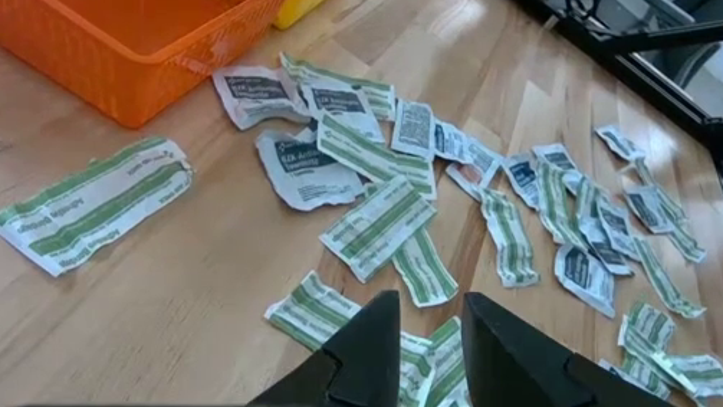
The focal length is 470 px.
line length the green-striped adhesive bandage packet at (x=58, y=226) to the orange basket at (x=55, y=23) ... 8.3 centimetres
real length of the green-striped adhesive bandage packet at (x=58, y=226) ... 8.2 centimetres
